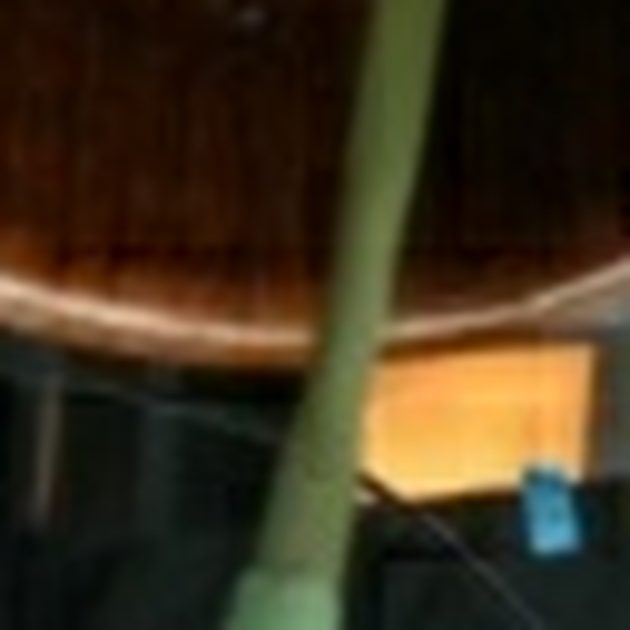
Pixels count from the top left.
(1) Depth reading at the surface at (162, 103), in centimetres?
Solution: 14.3 cm
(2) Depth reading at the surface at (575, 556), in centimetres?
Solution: 120.3 cm
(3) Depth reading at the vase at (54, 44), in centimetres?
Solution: 14.1 cm
